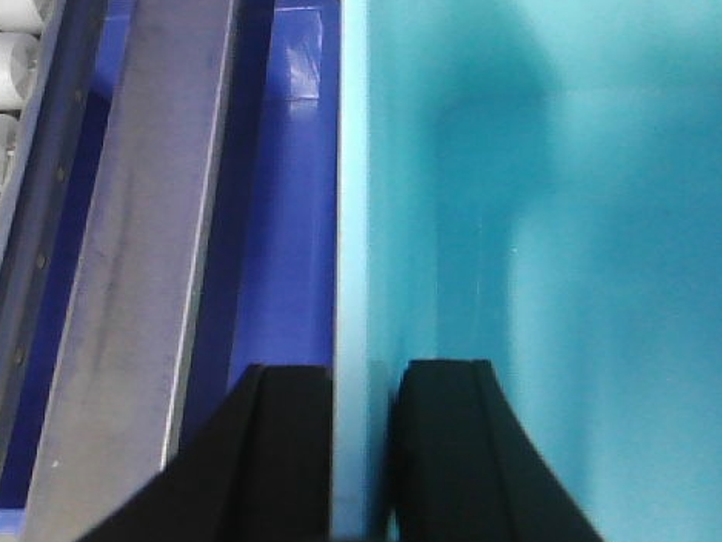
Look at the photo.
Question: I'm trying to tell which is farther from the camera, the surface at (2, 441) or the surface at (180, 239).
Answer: The surface at (2, 441).

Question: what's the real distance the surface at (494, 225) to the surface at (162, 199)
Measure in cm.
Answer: Approximately 10.0 cm.

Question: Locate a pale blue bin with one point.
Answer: (648, 171)

